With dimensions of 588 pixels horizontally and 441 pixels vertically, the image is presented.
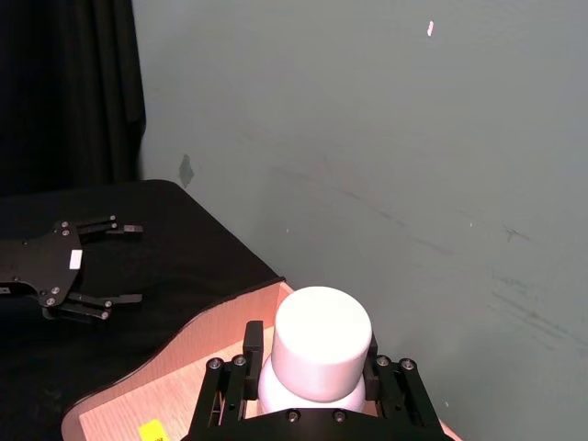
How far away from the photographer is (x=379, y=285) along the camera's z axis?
0.425m

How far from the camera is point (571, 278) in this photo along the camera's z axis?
27.6 centimetres

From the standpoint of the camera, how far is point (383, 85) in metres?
0.367

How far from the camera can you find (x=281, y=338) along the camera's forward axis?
0.121 m

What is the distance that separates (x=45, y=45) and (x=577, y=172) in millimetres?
956

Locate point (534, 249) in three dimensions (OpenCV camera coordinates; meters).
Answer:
(0.197, 0.023, 0.291)

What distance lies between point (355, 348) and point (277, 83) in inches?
17.35

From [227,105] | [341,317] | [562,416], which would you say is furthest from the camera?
[227,105]

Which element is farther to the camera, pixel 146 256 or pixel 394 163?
pixel 146 256

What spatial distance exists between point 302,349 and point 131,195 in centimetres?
70.7

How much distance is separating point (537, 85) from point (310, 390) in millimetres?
278

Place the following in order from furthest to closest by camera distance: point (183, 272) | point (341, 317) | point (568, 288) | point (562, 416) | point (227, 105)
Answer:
point (227, 105), point (183, 272), point (562, 416), point (568, 288), point (341, 317)

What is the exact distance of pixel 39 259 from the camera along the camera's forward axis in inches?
12.07

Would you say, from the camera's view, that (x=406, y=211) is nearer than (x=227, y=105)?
Yes

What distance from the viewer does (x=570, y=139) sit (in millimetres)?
258

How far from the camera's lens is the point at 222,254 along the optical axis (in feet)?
1.955

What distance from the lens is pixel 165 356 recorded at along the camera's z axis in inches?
11.05

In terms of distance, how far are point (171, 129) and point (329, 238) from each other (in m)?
0.496

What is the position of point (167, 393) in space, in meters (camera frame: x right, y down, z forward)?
(-0.095, 0.133, 0.277)

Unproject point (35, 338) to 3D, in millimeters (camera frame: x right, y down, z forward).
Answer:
(-287, 132, 401)

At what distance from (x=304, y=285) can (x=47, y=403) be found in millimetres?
328

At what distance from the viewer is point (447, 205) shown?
34.0 centimetres

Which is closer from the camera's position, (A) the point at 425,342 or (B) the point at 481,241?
(B) the point at 481,241
